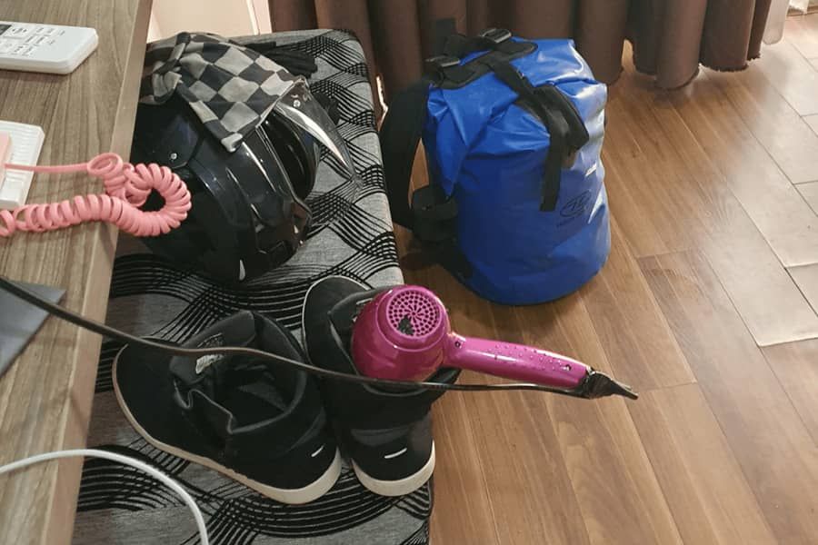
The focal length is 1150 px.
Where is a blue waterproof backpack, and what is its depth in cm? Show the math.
Pixel: (503, 165)
Edge pixels: (476, 37), (533, 302)
Span in pixels = √((533 − 476)² + (302 − 37)²) = 271 px
True span ≈ 39.5 cm
Distance = focal length × true span ÷ span in pixels = 1150 × 39.5 ÷ 271 = 167.6 cm
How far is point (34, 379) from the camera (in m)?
0.939
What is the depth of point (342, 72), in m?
1.672
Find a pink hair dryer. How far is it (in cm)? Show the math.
Pixel: (433, 343)
Edge pixels: (354, 324), (635, 395)
Span in pixels = √((635 − 354)² + (395 − 324)²) = 290 px
True span ≈ 30.0 cm
Distance = focal length × true span ÷ span in pixels = 1150 × 30.0 ÷ 290 = 119.0 cm
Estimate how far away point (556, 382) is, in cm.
121.9
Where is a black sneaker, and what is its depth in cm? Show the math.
Pixel: (234, 410)
Edge pixels: (118, 355), (340, 460)
Span in pixels = √((340 − 118)² + (460 − 355)²) = 246 px
True span ≈ 26.0 cm
Distance = focal length × true span ÷ span in pixels = 1150 × 26.0 ÷ 246 = 121.5 cm
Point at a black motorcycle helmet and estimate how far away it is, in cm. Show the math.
Pixel: (231, 189)
Edge pixels: (138, 107), (296, 249)
Span in pixels = √((296 − 138)² + (249 − 107)²) = 212 px
True span ≈ 24.7 cm
Distance = focal length × true span ÷ span in pixels = 1150 × 24.7 ÷ 212 = 134.0 cm
